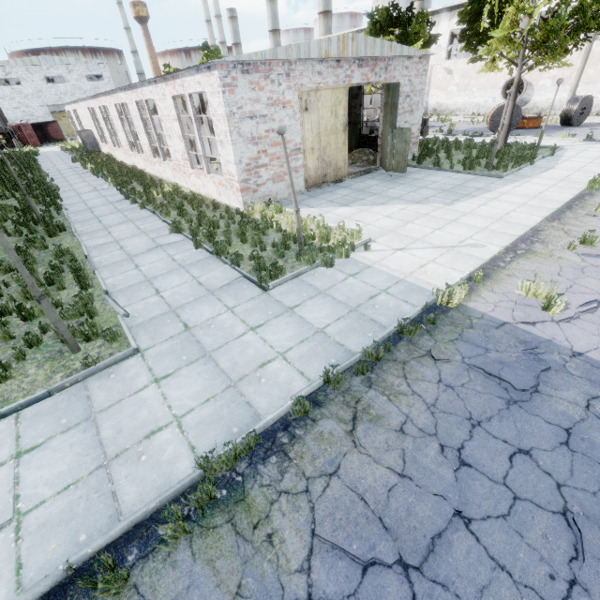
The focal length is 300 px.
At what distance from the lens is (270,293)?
7.34 m

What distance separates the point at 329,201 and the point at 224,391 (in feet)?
33.4

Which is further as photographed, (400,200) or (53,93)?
(53,93)

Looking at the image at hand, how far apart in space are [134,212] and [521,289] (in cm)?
1498

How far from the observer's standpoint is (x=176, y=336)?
20.7 ft

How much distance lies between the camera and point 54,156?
3488cm

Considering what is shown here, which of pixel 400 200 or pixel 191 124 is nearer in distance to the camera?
pixel 400 200

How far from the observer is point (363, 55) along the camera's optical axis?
43.1ft

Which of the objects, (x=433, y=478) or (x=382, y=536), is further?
(x=433, y=478)

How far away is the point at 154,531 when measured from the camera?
345 centimetres

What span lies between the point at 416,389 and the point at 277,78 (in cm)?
1224

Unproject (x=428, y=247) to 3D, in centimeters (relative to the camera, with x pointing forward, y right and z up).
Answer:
(866, 372, 150)

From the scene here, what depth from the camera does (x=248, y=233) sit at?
10.6 metres

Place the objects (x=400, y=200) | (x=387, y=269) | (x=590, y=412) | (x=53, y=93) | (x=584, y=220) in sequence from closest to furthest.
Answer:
(x=590, y=412)
(x=387, y=269)
(x=584, y=220)
(x=400, y=200)
(x=53, y=93)

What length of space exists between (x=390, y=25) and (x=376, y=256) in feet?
70.1

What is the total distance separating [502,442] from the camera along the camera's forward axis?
3971 mm

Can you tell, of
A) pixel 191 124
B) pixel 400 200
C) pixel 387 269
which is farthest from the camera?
pixel 191 124

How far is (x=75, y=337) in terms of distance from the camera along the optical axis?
646cm

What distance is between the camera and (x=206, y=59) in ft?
127

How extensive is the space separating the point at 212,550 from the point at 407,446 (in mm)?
2619

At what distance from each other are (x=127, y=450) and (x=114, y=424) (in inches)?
23.6

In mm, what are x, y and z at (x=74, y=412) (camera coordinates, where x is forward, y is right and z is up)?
(4910, -3690, -1834)

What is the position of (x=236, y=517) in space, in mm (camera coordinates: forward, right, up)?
(3504, -739, -2535)
